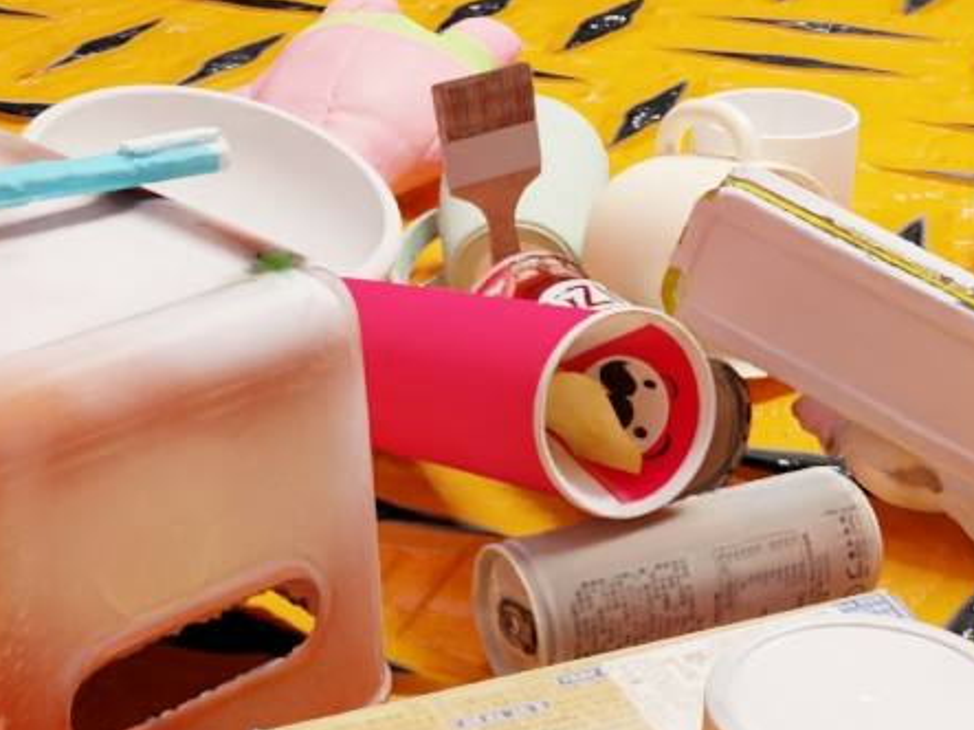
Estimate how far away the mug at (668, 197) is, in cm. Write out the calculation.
Endpoints: (583, 267), (857, 109)
Physical size ≈ 14.2 cm
Size in pixels = √((857 − 583)² + (267 − 109)²) = 316 px
Focal length ≈ 2020 px
Distance from the camera = focal length × physical size ÷ size in pixels = 2020 × 14.2 ÷ 316 = 90.8 cm
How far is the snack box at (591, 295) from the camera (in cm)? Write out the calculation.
Endpoints: (500, 259), (726, 483)
Physical size ≈ 12.9 cm
Size in pixels = √((726 − 500)² + (483 − 259)²) = 318 px
Distance from the camera = focal length × physical size ÷ size in pixels = 2020 × 12.9 ÷ 318 = 81.9 cm
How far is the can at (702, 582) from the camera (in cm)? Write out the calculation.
Endpoints: (472, 611), (875, 518)
Physical size ≈ 14.1 cm
Size in pixels = √((875 − 472)² + (611 − 518)²) = 414 px
Distance from the camera = focal length × physical size ÷ size in pixels = 2020 × 14.1 ÷ 414 = 68.8 cm
